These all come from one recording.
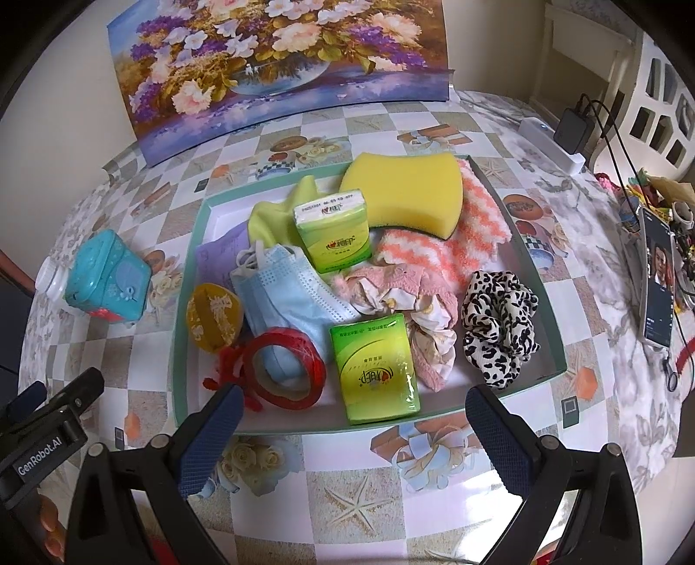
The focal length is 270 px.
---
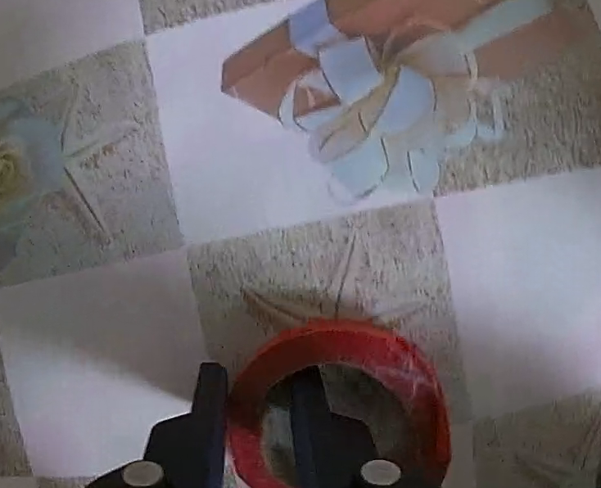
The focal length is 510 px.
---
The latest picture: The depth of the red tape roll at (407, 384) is 120 mm.
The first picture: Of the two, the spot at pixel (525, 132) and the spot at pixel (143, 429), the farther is the spot at pixel (525, 132).
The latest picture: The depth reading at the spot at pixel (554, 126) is 125 mm.
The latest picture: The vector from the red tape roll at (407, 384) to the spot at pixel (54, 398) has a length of 101 mm.
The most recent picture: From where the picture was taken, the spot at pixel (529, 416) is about 126 mm away.
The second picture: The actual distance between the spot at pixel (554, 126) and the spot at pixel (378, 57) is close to 53 mm.
